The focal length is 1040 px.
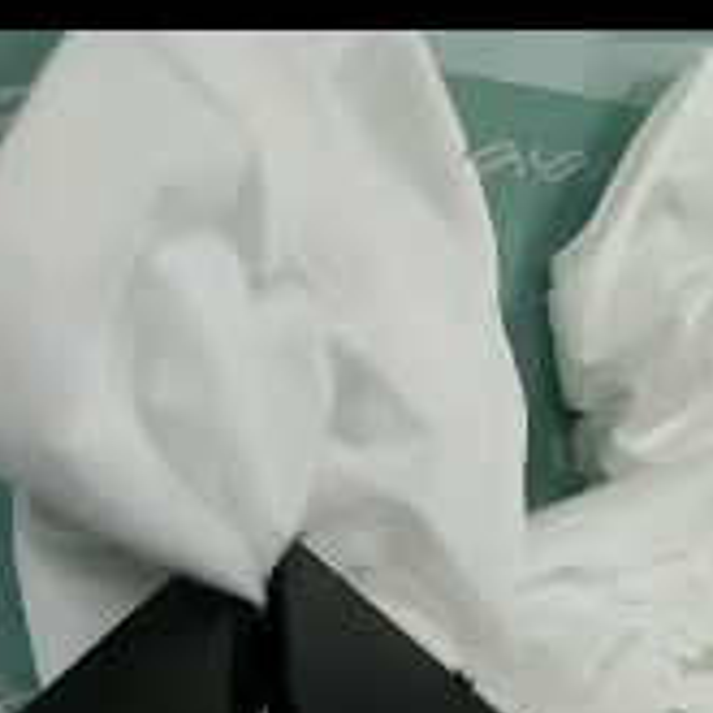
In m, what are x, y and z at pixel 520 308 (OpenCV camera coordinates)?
(0.046, -0.013, 0.300)

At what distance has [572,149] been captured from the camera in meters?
0.30

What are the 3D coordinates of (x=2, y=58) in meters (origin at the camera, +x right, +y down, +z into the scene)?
(-0.058, -0.049, 0.168)

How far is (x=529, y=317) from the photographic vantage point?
304mm

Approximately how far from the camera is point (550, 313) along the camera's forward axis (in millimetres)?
302

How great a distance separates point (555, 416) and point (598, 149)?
0.08 meters

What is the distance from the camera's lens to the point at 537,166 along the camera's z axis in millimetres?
289

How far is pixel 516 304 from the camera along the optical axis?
0.977ft

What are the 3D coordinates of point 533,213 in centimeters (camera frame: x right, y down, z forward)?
(4.9, -3.9, 29.4)

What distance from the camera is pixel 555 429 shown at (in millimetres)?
328

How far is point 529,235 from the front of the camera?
294 millimetres

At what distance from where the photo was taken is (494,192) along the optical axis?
27.8cm

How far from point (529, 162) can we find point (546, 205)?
0.056 feet

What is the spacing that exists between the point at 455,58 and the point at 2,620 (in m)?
0.16

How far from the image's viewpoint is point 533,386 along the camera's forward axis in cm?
31.5
